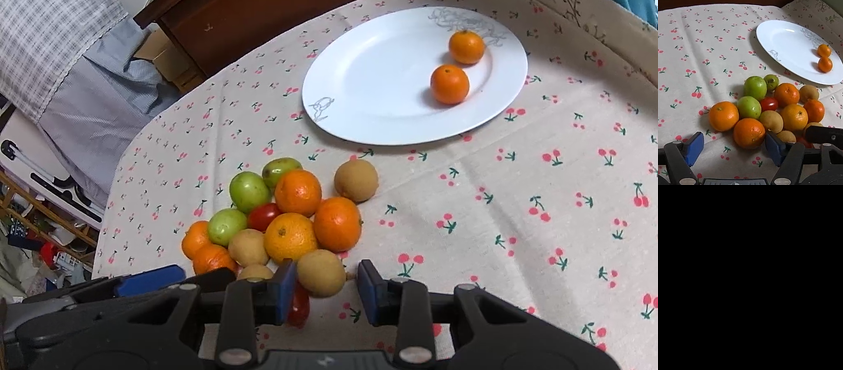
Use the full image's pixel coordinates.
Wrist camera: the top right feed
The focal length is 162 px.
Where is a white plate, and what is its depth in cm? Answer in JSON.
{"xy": [778, 39], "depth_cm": 31.2}
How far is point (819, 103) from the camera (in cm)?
18.9
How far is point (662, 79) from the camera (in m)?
0.204
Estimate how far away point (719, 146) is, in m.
0.164
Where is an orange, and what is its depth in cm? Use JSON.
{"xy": [749, 132], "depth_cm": 15.5}
